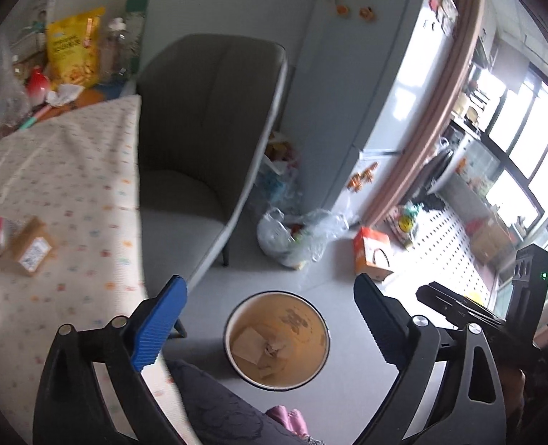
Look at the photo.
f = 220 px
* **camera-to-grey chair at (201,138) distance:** 593 mm.
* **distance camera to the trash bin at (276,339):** 626 mm.
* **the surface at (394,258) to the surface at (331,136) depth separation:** 383 mm.
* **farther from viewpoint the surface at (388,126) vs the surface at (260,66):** The surface at (388,126).
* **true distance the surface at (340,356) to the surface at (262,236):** 645 mm.
